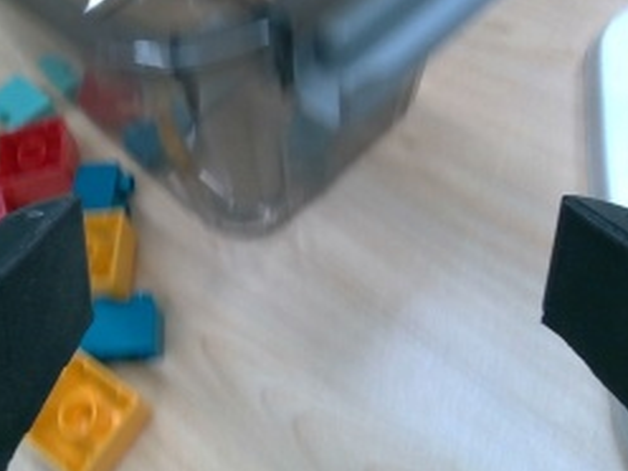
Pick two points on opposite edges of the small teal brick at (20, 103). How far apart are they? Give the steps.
Actual span ~ 2.6 cm
Edges: (0, 124), (36, 88)
Span in pixels = sqrt((36 - 0)**2 + (124 - 88)**2) = 51 px
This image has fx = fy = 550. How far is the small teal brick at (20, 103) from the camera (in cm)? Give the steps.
Distance = focal length * actual span / span in pixels = 550 * 2.6 / 51 = 28.0 cm
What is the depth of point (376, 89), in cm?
13.0
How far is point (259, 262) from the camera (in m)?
0.231
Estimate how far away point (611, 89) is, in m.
0.249
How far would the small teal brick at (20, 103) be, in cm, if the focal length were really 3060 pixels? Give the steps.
Distance = focal length * actual span / span in pixels = 3060 * 2.6 / 51 = 156.0 cm
